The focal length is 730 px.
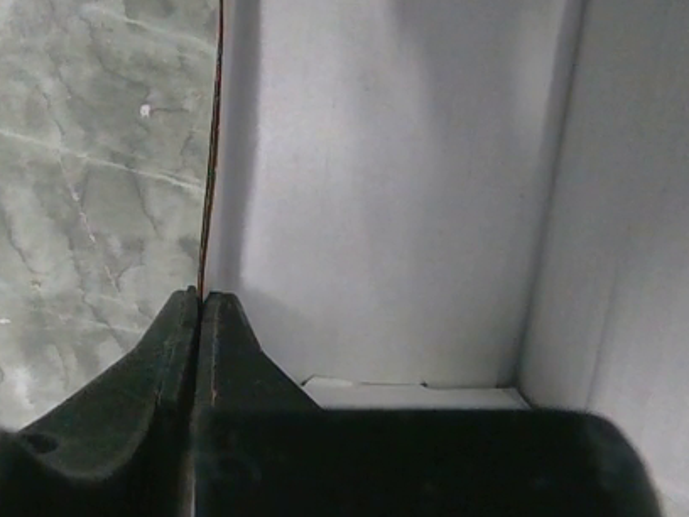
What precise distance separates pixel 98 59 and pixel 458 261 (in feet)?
0.294

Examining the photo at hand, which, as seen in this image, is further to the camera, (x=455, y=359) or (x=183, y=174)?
(x=455, y=359)

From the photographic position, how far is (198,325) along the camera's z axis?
0.122 metres

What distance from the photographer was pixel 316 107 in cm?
15.3

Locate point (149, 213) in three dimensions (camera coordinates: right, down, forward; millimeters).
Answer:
(-42, -9, 152)

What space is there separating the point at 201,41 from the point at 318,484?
12.6 centimetres

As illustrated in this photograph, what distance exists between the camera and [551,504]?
1.33 inches

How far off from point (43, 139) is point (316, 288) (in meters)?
0.067

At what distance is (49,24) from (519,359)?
12.9 cm

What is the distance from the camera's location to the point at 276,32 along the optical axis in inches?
5.75

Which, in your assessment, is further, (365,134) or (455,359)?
(455,359)

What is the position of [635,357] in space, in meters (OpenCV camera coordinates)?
(0.049, 0.017, 0.135)

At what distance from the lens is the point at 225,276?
0.524 feet

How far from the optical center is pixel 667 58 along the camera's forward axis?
0.124 meters

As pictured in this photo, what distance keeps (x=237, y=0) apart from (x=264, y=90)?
1.9cm

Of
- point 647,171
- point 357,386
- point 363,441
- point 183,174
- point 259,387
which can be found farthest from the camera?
point 357,386

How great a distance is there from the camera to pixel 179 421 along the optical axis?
0.273ft

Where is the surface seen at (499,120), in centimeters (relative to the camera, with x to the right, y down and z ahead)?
(3.2, -3.0, 16.2)

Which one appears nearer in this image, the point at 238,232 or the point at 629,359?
the point at 629,359

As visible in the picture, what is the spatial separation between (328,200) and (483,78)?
41 mm

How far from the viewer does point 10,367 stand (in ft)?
0.509

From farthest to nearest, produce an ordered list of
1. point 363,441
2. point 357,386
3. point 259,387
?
point 357,386, point 259,387, point 363,441

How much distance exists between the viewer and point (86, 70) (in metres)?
0.140
